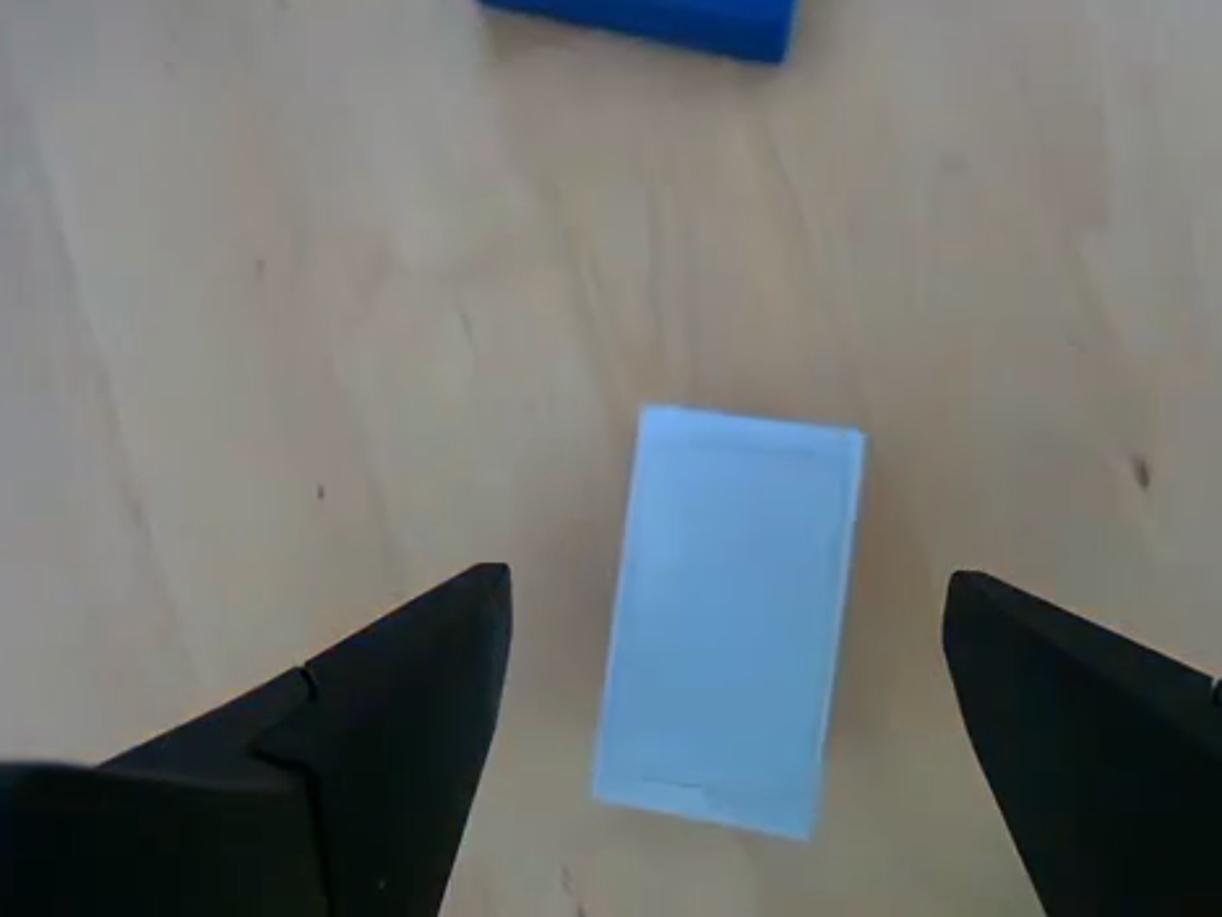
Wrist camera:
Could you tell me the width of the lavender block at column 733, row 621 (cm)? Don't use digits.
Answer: Three centimetres
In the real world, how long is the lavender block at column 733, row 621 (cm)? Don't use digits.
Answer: Six centimetres
